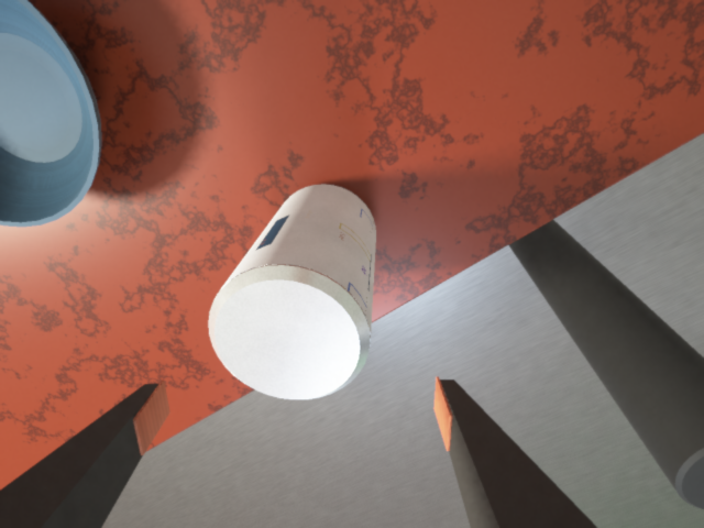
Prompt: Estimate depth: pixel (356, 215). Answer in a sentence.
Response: The camera is separated from pixel (356, 215) by 22.6 cm.

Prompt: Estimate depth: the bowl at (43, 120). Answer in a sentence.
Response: The camera is separated from the bowl at (43, 120) by 24.7 cm.

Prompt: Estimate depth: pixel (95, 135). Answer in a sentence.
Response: The camera is separated from pixel (95, 135) by 21.6 cm.

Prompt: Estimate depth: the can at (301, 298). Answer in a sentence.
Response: The camera is separated from the can at (301, 298) by 15.1 cm.

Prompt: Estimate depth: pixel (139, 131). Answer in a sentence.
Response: The camera is separated from pixel (139, 131) by 25.0 cm.

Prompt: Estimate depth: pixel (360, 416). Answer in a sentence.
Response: The camera is separated from pixel (360, 416) by 129.9 cm.

